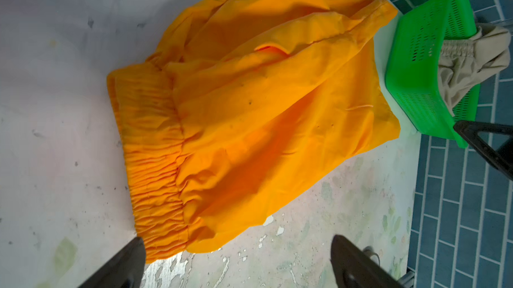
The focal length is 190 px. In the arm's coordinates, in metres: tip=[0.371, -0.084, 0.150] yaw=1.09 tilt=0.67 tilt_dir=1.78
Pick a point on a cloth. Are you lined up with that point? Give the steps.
Cloth: at (252, 102)
Where the gripper would land, going straight down: (181, 187)
Gap right in the picture: about 0.058 m
Gap up in the picture: about 0.073 m
Picture right, in the arm's axes = (cos(yaw), sin(yaw)) = (cos(1.09), sin(1.09)) = (0.462, 0.887)
Picture up, in the arm's axes = (-sin(yaw), cos(yaw)) = (-0.887, 0.462)
Move = gap right * picture right + gap up * picture up = 0.058 * (0.462, 0.887) + 0.073 * (-0.887, 0.462) = (-0.038, 0.085) m
Goal = tip + move = (0.371, -0.084) + (-0.038, 0.085) = (0.333, 0.001) m
Distance to move = sqrt((-0.038)^2 + 0.085^2) = 0.093 m
Lined up (within 0.02 m)? 0.093 >= 0.02, so no
